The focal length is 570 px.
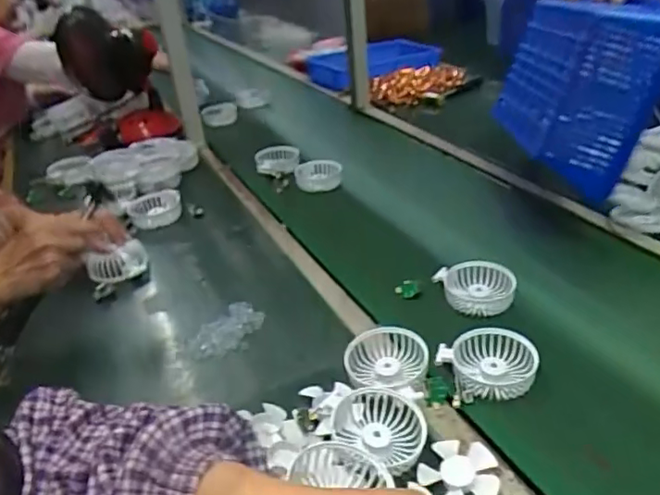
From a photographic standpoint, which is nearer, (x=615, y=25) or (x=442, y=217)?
(x=615, y=25)

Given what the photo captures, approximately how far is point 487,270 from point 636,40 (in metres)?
0.387

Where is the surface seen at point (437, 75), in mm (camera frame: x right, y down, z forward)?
(322, -516, 1722)

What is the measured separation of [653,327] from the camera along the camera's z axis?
2.125 feet

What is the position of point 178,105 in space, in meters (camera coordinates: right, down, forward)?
(-0.384, -0.358, 1.464)

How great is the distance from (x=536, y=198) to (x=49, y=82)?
1403 mm

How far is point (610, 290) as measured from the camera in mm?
724

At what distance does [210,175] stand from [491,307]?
27.33 inches

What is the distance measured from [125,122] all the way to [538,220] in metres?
1.077

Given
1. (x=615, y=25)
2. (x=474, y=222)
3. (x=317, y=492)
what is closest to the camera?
(x=317, y=492)

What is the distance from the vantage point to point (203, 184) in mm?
1163

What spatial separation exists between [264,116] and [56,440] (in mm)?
1527

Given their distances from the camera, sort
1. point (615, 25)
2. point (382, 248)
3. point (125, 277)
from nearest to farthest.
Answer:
1. point (615, 25)
2. point (125, 277)
3. point (382, 248)

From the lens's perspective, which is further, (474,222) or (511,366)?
(474,222)

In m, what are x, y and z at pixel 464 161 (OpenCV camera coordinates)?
(0.282, -0.181, 1.204)

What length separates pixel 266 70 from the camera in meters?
2.233

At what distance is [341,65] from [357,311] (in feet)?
4.123

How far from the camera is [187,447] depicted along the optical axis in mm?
328

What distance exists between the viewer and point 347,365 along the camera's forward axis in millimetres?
632

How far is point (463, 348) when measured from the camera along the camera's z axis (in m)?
0.657

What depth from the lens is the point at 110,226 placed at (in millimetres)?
939

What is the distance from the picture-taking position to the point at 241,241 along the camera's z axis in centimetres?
96.4

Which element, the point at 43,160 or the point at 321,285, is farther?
the point at 43,160
